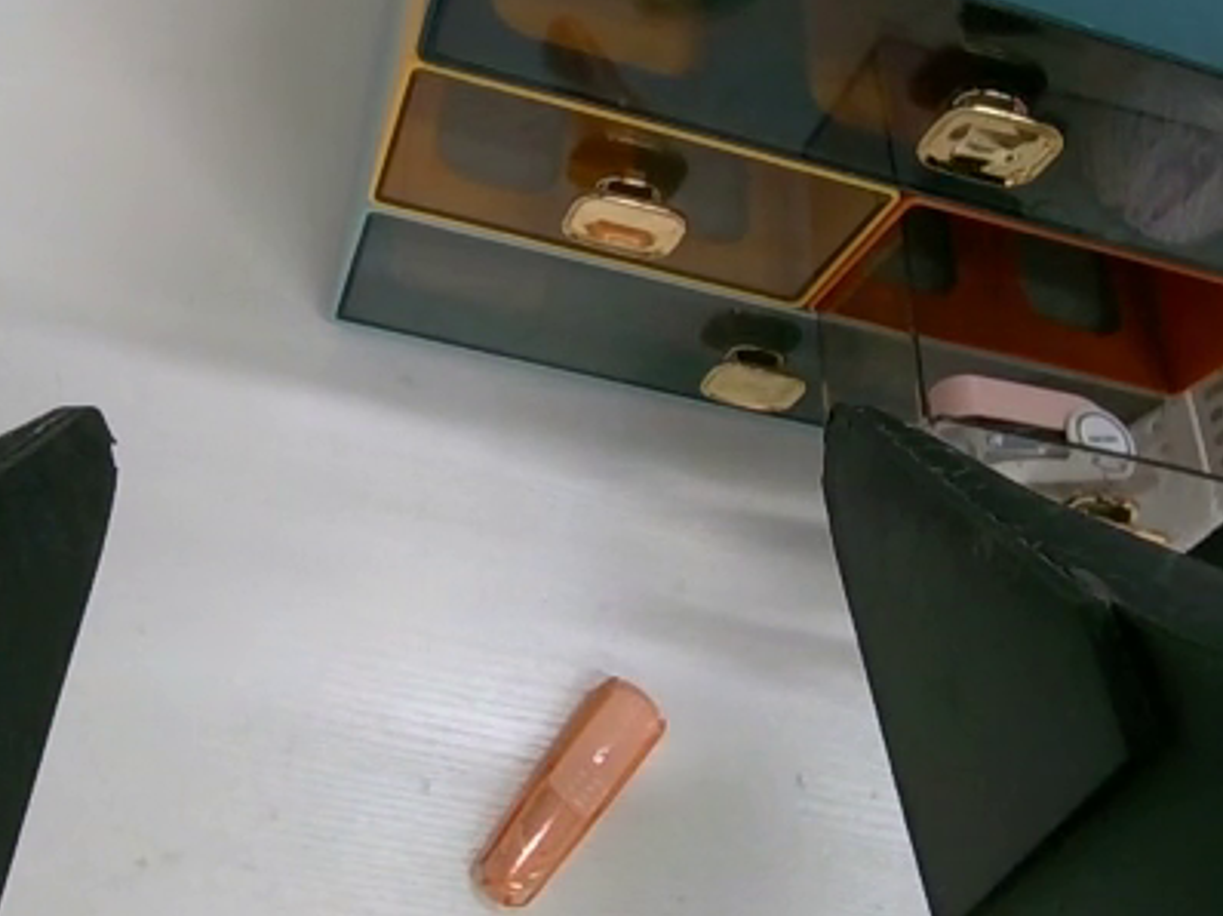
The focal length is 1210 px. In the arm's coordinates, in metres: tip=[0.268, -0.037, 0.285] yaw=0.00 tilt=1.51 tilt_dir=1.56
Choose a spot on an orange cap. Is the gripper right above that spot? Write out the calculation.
Orange cap: pixel (616, 726)
Going straight down, the gripper lands at: (239, 855)
Offset right in the picture ≈ 0.121 m
Offset up in the picture ≈ 0.045 m
Picture right, in the arm's axes = (cos(yaw), sin(yaw)) = (cos(0.00), sin(0.00)) = (1.000, 0.000)
Picture up, in the arm's axes = (-sin(yaw), cos(yaw)) = (0.000, 1.000)
Move = offset right × picture right + offset up × picture up = 0.121 × (1.000, 0.000) + 0.045 × (0.000, 1.000) = (0.121, 0.045) m
New position = tip + move = (0.268, -0.037) + (0.121, 0.045) = (0.389, 0.008) m
Distance to move = √(0.121² + 0.045²) = 0.129 m
Lined up (within 0.02 m)? 0.129 ≥ 0.02, so no
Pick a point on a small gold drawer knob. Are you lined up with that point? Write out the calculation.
Small gold drawer knob: pixel (984, 142)
Going straight down, the gripper lands at: (239, 855)
Offset right in the picture ≈ 0.174 m
Offset up in the picture ≈ 0.164 m
Picture right, in the arm's axes = (cos(yaw), sin(yaw)) = (cos(0.00), sin(0.00)) = (1.000, 0.000)
Picture up, in the arm's axes = (-sin(yaw), cos(yaw)) = (0.000, 1.000)
Move = offset right × picture right + offset up × picture up = 0.174 × (1.000, 0.000) + 0.164 × (0.000, 1.000) = (0.174, 0.164) m
New position = tip + move = (0.268, -0.037) + (0.174, 0.164) = (0.442, 0.127) m
Distance to move = √(0.174² + 0.164²) = 0.239 m
Lined up (within 0.02 m)? 0.239 ≥ 0.02, so no
